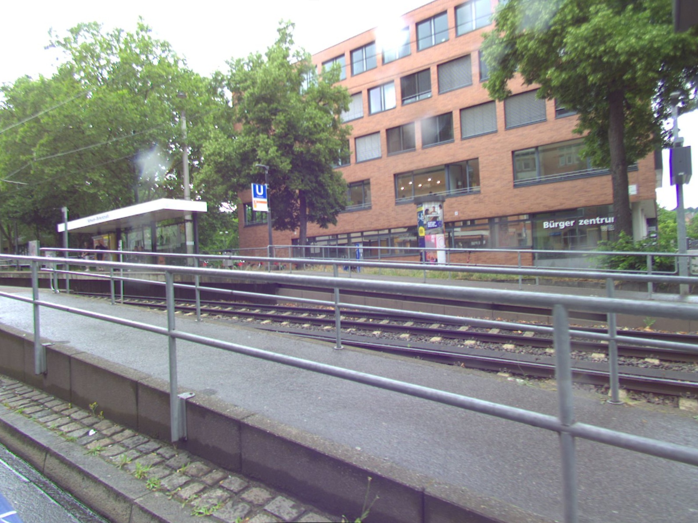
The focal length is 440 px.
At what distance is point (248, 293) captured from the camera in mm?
15820

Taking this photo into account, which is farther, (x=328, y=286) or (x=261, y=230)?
(x=261, y=230)

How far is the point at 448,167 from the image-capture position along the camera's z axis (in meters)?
29.4

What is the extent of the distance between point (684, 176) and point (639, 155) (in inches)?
312

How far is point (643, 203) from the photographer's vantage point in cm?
2553

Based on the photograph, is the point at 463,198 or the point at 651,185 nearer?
the point at 651,185

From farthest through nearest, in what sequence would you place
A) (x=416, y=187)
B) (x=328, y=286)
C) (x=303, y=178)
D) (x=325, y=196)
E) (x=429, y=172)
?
(x=416, y=187) > (x=429, y=172) > (x=325, y=196) > (x=303, y=178) > (x=328, y=286)

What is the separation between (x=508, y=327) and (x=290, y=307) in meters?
7.03

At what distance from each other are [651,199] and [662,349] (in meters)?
20.4

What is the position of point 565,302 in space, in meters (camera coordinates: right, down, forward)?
(4.63, 0.86, 9.73)

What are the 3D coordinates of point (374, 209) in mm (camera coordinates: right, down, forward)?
(1787, -3738, 32253)

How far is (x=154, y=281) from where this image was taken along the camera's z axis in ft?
59.2

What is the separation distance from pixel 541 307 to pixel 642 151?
407 inches

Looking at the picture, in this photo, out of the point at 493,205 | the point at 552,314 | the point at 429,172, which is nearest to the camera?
the point at 552,314

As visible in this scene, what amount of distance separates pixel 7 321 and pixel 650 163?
27.1 m

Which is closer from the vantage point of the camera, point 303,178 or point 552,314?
point 552,314

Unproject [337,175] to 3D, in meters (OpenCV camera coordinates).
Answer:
(-0.74, -5.25, 27.41)

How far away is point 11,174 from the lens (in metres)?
27.3

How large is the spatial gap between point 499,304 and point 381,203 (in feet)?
72.1

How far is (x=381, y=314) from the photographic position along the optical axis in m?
11.9

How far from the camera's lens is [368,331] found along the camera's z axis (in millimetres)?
9416

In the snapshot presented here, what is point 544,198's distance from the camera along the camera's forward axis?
25.9m

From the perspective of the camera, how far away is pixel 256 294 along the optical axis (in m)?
15.6
